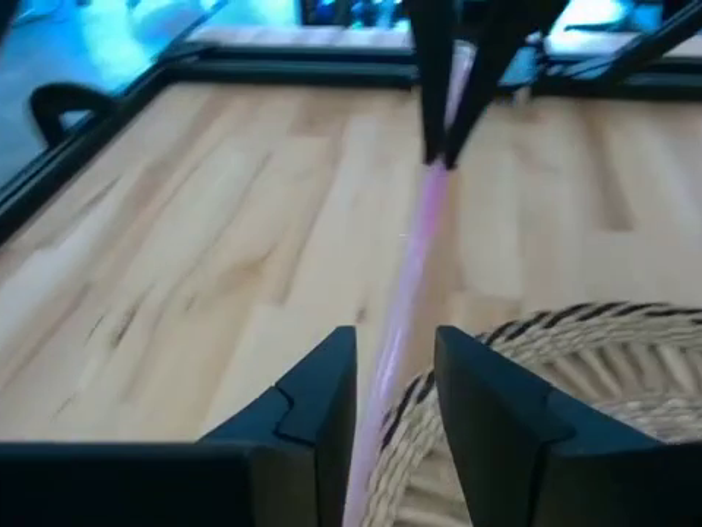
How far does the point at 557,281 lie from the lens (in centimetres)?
32.8

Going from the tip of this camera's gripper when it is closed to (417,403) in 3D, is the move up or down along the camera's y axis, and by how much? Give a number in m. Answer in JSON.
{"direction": "down", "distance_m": 0.060}

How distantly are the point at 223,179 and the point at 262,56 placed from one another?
0.246 metres

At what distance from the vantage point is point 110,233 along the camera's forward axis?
39.6cm

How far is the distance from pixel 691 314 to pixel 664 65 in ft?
1.165

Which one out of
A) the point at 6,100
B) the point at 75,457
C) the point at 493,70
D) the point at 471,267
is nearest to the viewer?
the point at 75,457

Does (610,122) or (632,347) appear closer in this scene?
(632,347)

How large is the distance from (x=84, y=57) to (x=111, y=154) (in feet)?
9.813

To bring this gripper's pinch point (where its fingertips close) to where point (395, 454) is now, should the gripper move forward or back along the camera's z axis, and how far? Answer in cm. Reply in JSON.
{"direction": "forward", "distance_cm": 13.9}

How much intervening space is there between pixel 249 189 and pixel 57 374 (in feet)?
0.691

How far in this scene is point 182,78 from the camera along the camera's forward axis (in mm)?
597

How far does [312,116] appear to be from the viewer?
51.8 cm

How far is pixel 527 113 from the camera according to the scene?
19.50 inches

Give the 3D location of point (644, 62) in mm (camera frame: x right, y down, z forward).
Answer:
(297, -204, 474)

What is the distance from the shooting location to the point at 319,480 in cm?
5.9

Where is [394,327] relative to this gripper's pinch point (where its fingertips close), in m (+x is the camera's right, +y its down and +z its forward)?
(0.017, 0.022, 0.201)

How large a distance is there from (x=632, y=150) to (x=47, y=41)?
375.7 cm

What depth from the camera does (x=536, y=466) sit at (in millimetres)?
59

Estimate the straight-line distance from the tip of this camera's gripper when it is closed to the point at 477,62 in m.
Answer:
0.102

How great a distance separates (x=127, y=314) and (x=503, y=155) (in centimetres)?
34.7

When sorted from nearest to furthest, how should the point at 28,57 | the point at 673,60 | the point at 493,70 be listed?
the point at 493,70, the point at 673,60, the point at 28,57

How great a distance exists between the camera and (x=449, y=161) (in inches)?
7.06

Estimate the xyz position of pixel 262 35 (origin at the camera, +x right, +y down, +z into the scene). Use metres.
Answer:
(-0.122, -0.313, 0.654)

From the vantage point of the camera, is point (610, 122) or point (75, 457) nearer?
point (75, 457)

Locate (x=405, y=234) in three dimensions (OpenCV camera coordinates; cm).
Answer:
(4.3, -2.2, 37.1)

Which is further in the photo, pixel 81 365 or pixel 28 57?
pixel 28 57

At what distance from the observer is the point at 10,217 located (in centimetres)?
40.4
